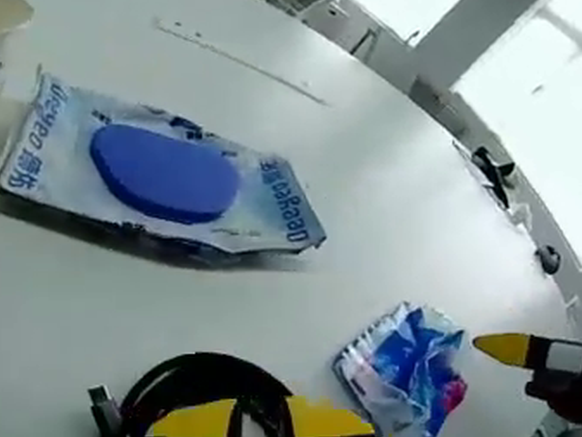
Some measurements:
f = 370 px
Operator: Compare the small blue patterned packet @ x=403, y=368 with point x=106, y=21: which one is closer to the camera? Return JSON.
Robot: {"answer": "small blue patterned packet @ x=403, y=368"}
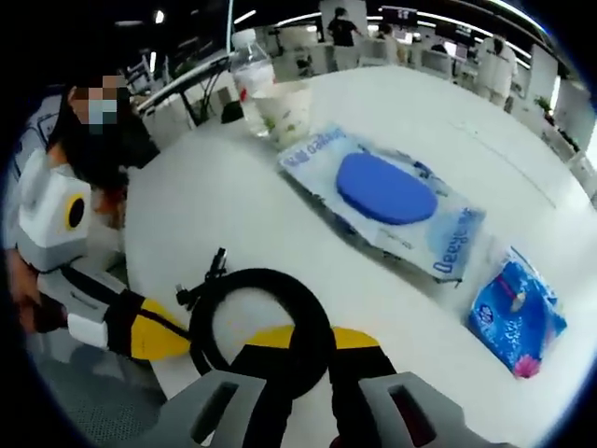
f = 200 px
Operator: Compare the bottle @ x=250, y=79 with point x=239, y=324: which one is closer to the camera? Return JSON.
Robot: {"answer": "point x=239, y=324"}
